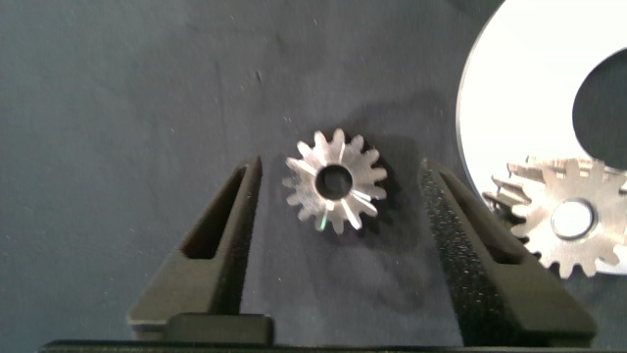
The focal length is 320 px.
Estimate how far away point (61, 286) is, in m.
0.181
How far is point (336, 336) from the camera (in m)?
0.165
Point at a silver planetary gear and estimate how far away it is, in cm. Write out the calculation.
Pixel: (334, 179)
Opposite edges: (329, 221), (343, 131)
Apparent span = √((343 − 329)² + (221 − 131)²) = 91 px
Actual span ≈ 3.7 cm
Depth = focal length × actual span ÷ apparent span = 320 × 3.7 ÷ 91 = 13.0 cm
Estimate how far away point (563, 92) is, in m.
0.128
